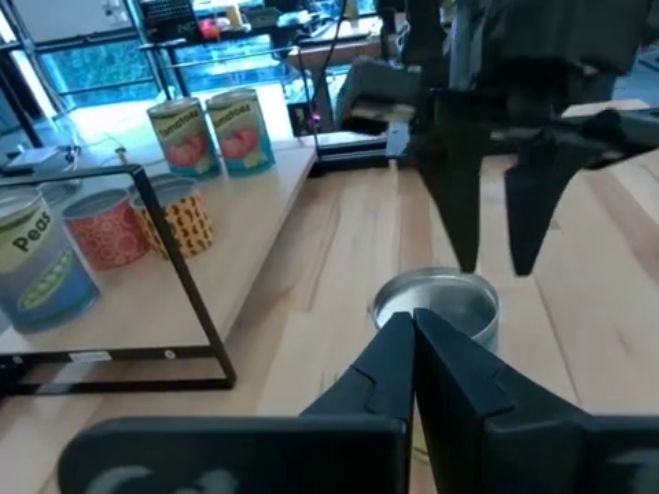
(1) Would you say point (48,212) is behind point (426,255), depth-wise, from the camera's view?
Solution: No
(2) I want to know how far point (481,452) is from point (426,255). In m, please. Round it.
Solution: 0.40 m
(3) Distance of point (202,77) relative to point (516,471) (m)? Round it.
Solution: 4.26 m
